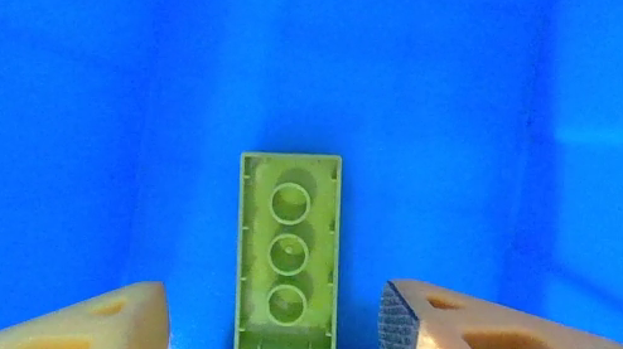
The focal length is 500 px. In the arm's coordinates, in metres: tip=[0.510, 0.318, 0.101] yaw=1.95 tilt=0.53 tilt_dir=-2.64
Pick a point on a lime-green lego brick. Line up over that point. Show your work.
Lime-green lego brick: at (290, 192)
Going straight down, the gripper lands at: (288, 245)
Error right in the picture ≈ 0.000 m
Error up in the picture ≈ 0.017 m
Picture right, in the arm's axes = (cos(yaw), sin(yaw)) = (cos(1.95), sin(1.95)) = (-0.370, 0.929)
Picture up, in the arm's axes = (-sin(yaw), cos(yaw)) = (-0.929, -0.370)
Move = error right · picture right + error up · picture up = 0.000 · (-0.370, 0.929) + 0.017 · (-0.929, -0.370) = (-0.016, -0.006) m
New position = tip + move = (0.510, 0.318) + (-0.016, -0.006) = (0.494, 0.312) m
Distance to move = √((-0.016)² + (-0.006)²) = 0.017 m
Lined up already (within 0.02 m)? 0.017 < 0.02, so yes
